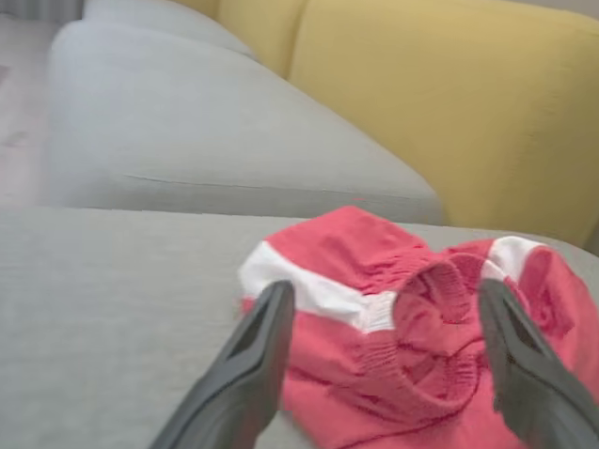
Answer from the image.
The garment near (393, 369) appears at a camera distance of 8 inches.
Looking through the camera, the spot at (116, 278) is about 12 inches away.
The spot at (352, 387) is at a depth of 8 inches.
Given the spot at (190, 16) and the spot at (72, 74), the farther one from the lens is the spot at (190, 16).
The spot at (87, 169) has a depth from the camera of 23 inches.
The vector from the garment near (393, 369) to the spot at (42, 67) has a length of 96 inches.
When the spot at (126, 246) and the spot at (42, 67) are compared by camera distance, the farther is the spot at (42, 67).
